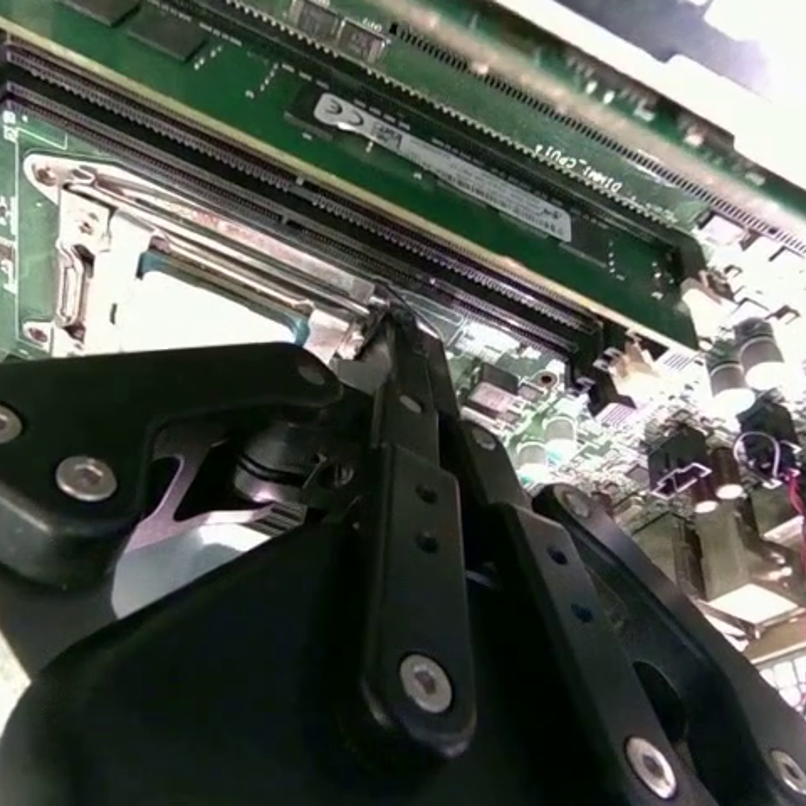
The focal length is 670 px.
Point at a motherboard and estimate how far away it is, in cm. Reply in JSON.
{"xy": [59, 177], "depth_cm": 14.8}
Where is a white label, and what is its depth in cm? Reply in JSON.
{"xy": [334, 109], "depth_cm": 10.9}
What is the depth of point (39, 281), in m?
0.175
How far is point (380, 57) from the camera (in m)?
0.117
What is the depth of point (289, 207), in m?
0.140
